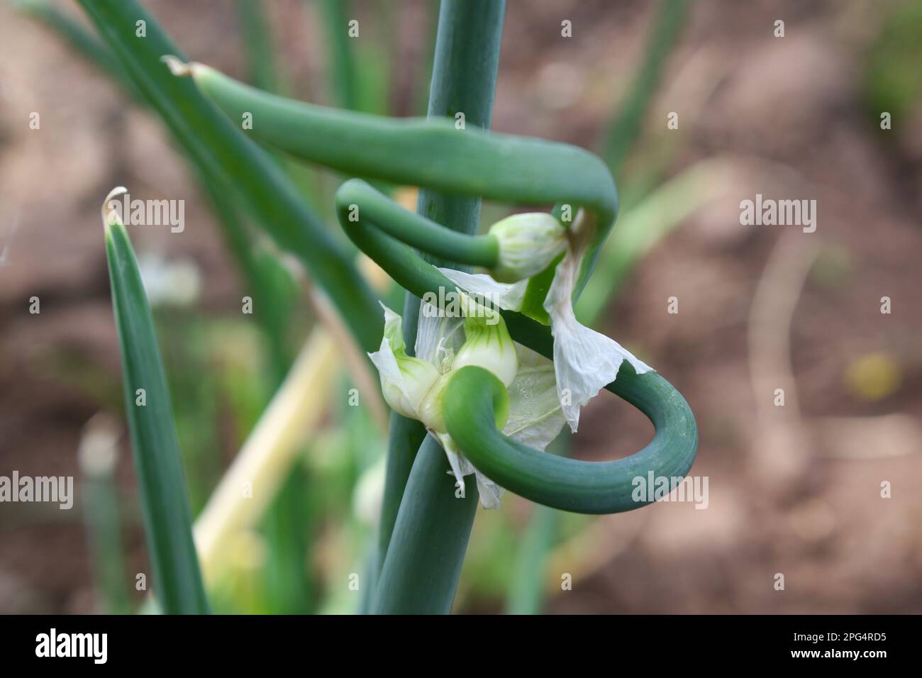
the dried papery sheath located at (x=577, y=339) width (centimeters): 1.8
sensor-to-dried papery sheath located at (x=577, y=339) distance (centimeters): 20.3
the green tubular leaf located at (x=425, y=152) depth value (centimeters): 16.6
